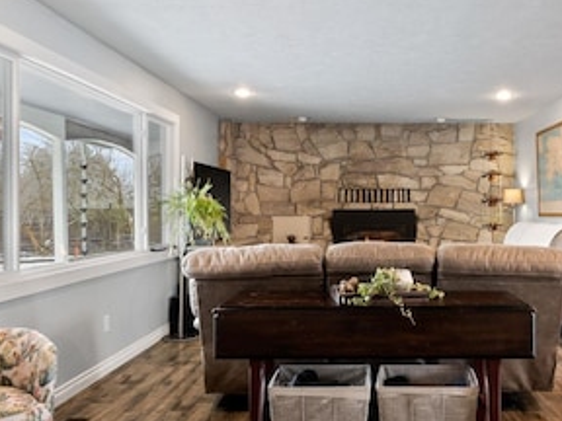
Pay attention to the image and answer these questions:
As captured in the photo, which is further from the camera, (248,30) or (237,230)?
(237,230)

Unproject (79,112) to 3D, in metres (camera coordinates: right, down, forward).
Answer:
(-1.38, -0.69, 4.67)

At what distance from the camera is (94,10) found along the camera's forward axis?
378cm

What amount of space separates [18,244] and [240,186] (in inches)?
175

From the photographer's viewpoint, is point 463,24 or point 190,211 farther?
point 190,211

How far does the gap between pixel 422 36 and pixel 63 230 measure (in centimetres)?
267

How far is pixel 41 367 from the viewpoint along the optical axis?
2.56m

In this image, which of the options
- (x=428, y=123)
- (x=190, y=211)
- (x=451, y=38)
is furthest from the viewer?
(x=428, y=123)

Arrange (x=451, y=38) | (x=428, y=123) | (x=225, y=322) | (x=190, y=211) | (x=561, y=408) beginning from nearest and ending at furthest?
(x=225, y=322)
(x=561, y=408)
(x=451, y=38)
(x=190, y=211)
(x=428, y=123)

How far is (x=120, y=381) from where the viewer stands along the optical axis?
434 cm

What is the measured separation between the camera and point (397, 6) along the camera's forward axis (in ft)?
11.3

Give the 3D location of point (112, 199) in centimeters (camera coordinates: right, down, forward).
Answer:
(-127, -8, 511)

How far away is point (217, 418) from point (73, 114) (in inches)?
94.5

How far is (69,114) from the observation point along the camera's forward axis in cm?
457

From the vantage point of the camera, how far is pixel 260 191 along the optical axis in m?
7.95

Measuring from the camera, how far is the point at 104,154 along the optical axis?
16.6 feet

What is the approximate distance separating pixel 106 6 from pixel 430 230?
16.9ft

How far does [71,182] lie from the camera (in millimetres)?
4545

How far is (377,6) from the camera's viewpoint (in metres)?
3.46

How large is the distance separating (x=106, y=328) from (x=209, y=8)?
2.33 m

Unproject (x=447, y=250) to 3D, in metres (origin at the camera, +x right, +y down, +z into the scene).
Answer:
(0.95, 0.23, 3.41)

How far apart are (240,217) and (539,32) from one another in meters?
4.79

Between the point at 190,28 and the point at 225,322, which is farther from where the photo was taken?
the point at 190,28
